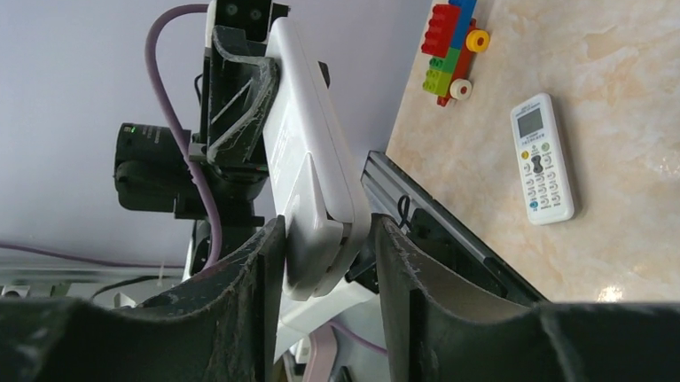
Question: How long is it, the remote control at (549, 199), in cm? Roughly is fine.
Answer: 13 cm

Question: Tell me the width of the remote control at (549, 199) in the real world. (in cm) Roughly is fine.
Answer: 4 cm

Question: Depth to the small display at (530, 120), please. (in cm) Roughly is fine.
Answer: 40 cm

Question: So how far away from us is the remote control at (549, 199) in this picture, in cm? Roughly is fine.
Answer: 37 cm

